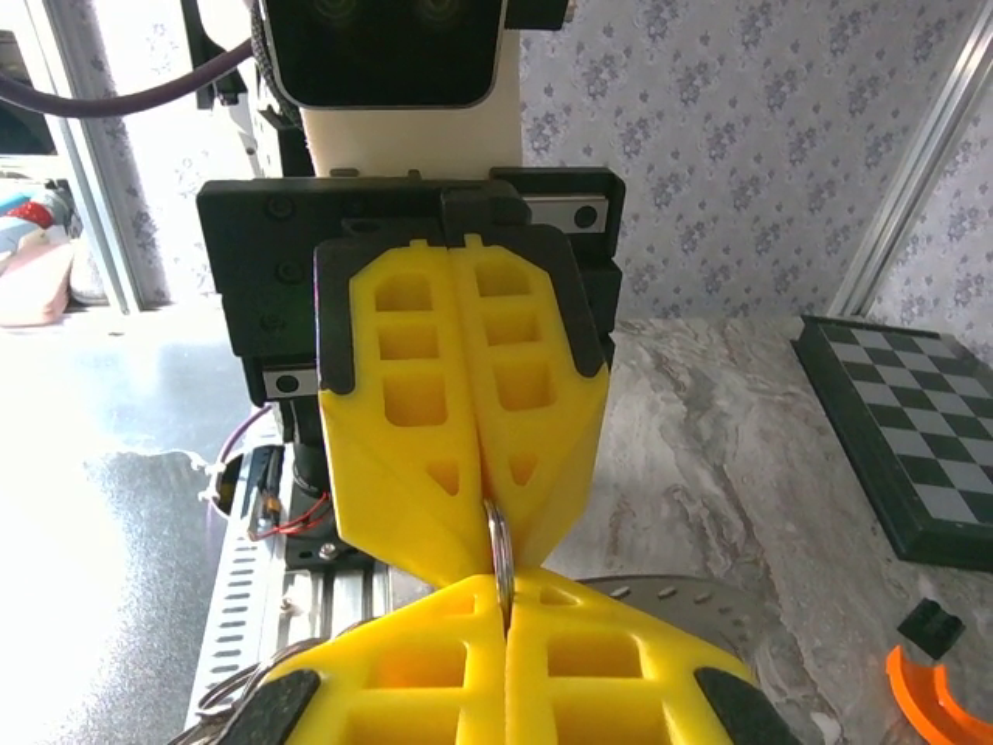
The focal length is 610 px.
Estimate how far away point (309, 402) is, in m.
0.173
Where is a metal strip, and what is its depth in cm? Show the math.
Pixel: (942, 124)
Edge pixels: (906, 155), (939, 172)
Size in the image = √((939 − 906)² + (172 − 155)²) = 37 px
Real size ≈ 4.7 cm
Distance = focal length × real size ÷ size in the image = 610 × 4.7 ÷ 37 = 77.5 cm
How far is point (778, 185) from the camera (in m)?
0.807
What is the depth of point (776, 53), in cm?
70.1
